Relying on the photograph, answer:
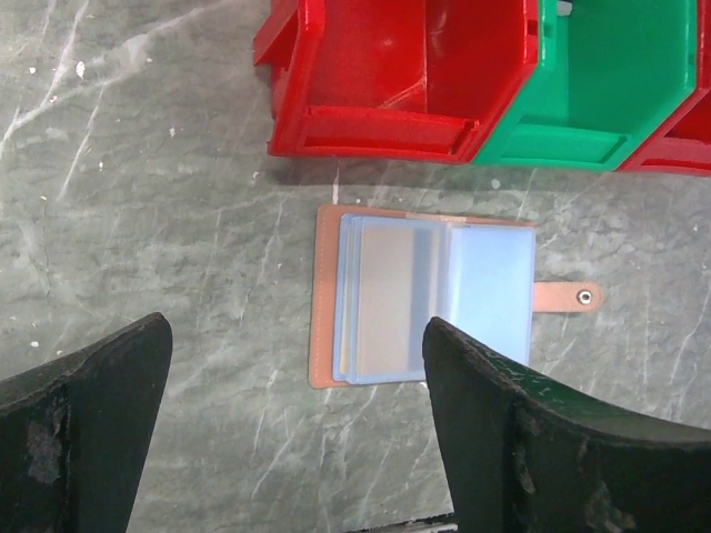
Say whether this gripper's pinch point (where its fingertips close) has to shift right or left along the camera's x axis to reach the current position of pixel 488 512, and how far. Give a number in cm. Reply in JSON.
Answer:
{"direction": "right", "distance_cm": 4.5}

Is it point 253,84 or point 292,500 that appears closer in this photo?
point 253,84

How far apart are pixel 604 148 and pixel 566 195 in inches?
2.06

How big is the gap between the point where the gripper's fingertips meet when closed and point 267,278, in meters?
0.117

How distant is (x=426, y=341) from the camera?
0.148 m

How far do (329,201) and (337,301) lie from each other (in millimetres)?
57

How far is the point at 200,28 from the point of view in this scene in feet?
0.783

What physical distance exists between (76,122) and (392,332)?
0.655 ft

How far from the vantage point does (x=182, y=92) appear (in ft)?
0.774

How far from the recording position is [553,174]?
35.5 cm

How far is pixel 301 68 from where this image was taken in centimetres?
19.9

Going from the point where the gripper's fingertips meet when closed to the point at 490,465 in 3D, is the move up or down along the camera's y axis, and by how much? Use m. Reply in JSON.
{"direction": "down", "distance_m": 0.021}

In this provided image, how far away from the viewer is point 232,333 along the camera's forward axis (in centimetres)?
25.3

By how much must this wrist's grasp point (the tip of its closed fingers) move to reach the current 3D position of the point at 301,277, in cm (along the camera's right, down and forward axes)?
(-1.2, -1.2, 12.2)

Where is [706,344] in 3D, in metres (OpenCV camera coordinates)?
(0.309, 0.070, 0.449)

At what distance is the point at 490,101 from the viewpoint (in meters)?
0.251

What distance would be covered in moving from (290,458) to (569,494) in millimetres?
228

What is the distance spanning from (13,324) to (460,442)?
20.4 centimetres

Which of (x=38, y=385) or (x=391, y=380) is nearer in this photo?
(x=38, y=385)

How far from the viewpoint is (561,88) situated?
1.144 ft

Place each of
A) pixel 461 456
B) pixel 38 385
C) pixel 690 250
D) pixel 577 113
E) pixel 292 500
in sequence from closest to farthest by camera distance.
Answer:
pixel 38 385 < pixel 461 456 < pixel 292 500 < pixel 577 113 < pixel 690 250

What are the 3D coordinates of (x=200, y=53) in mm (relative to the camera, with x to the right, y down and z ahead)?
(-79, -109, 239)

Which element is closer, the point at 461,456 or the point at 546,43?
the point at 461,456

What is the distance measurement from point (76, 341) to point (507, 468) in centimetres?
20.7

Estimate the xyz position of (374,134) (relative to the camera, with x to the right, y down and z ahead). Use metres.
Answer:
(0.009, -0.067, 0.247)

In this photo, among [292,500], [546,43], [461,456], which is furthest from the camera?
[292,500]

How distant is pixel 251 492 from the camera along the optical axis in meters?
0.262
